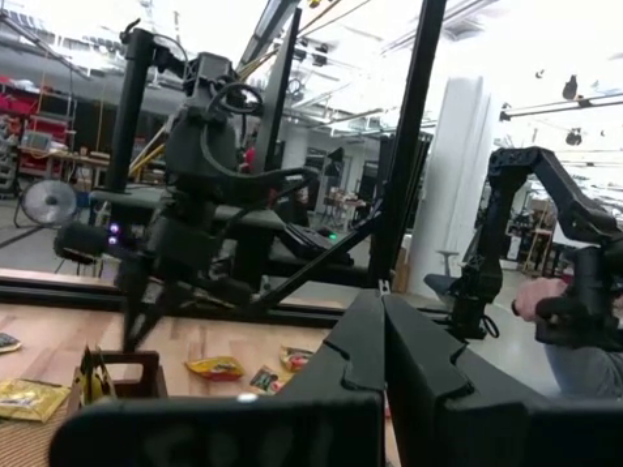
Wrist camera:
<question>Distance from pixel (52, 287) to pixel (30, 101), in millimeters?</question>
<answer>I'd say 4785 mm.</answer>
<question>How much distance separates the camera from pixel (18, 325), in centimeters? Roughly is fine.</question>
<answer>I'd estimate 60 cm.</answer>
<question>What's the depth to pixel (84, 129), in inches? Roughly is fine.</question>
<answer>Estimated at 184 in.</answer>
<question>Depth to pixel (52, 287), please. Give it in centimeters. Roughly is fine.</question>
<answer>70 cm or so.</answer>
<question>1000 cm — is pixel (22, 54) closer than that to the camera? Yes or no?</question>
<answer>yes</answer>
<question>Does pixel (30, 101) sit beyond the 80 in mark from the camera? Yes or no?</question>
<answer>yes</answer>
